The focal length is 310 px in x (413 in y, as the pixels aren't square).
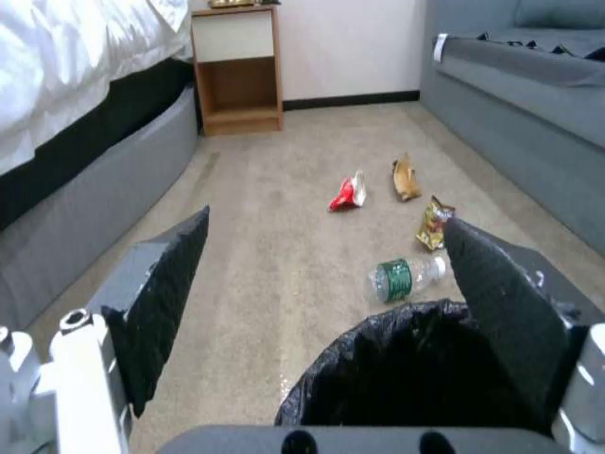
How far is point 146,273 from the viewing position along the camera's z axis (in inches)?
3.65

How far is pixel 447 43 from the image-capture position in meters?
1.364

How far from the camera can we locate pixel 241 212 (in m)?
0.978

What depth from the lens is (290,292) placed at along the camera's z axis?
699 millimetres

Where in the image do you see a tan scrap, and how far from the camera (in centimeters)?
(405, 178), 100.9 centimeters

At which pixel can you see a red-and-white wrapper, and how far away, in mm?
(347,193), 938 mm

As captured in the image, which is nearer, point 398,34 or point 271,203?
point 271,203

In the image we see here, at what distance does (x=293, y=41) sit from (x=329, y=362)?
1746 mm

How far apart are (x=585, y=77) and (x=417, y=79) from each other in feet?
3.825

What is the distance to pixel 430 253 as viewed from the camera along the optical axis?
2.546 feet

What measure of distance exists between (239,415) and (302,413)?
35.4cm

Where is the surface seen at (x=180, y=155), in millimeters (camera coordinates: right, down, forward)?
(-482, -210, 1209)

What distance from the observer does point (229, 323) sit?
2.103ft

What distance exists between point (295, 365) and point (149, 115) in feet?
2.936

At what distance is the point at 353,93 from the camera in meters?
1.836

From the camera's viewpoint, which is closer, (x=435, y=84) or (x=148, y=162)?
(x=148, y=162)

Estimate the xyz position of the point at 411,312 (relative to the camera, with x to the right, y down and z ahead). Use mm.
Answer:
(86, 51, 241)

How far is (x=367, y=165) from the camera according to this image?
118.8cm

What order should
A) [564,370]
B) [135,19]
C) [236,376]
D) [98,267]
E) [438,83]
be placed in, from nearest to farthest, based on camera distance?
[564,370] → [236,376] → [98,267] → [135,19] → [438,83]
